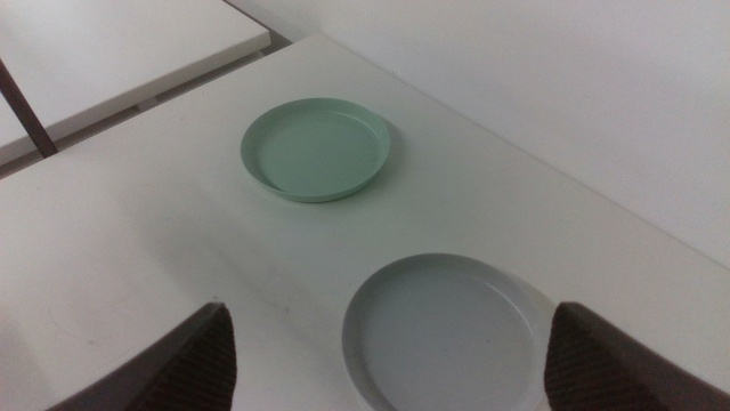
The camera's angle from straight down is 43 deg.
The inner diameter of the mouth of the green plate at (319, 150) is 7 in.
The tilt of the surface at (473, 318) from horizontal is 3 deg.
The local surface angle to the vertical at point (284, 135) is 90 deg.
